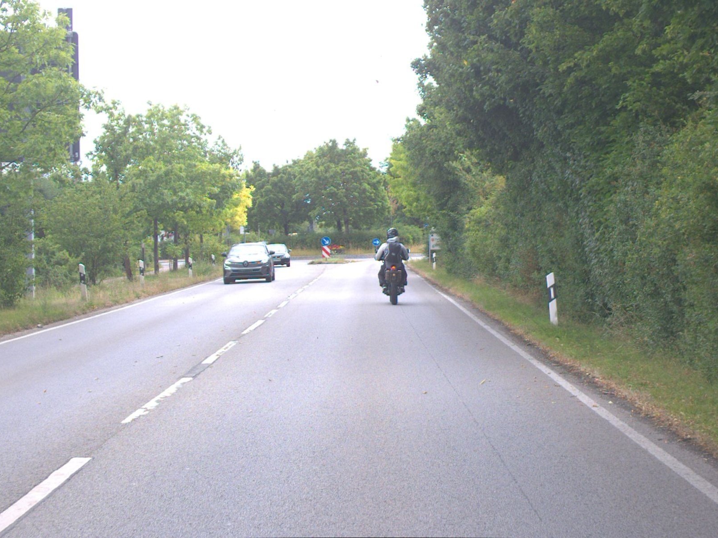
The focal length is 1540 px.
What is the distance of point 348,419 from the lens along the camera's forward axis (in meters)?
12.7

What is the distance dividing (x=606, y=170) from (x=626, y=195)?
1090mm

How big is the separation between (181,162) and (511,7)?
144ft

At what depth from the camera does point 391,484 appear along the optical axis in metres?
9.34

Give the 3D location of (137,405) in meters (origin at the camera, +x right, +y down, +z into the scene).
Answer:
(-1.99, 1.22, 13.85)

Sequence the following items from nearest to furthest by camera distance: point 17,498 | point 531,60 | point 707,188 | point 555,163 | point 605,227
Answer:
point 17,498, point 707,188, point 531,60, point 605,227, point 555,163

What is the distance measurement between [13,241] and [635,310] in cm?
1686

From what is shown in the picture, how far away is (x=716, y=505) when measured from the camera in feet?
28.9

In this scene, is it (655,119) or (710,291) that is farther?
(655,119)

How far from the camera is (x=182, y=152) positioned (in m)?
66.8

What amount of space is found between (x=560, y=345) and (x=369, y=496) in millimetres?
12586

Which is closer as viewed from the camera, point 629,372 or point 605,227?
point 629,372

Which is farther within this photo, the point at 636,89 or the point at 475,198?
the point at 475,198

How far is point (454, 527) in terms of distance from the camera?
8134 mm

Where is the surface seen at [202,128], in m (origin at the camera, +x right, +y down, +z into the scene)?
(-6.85, -6.11, 67.20)

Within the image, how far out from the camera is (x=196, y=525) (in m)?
8.10

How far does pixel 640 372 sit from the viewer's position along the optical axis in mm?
16444

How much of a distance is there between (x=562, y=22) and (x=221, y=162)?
153 feet

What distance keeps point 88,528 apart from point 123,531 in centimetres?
19

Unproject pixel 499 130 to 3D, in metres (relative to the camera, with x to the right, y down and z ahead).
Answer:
(3.04, -2.98, 33.31)

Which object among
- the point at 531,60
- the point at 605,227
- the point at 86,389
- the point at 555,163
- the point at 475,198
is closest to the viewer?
the point at 86,389

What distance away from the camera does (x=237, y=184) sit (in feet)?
248

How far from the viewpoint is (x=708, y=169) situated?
15917 millimetres
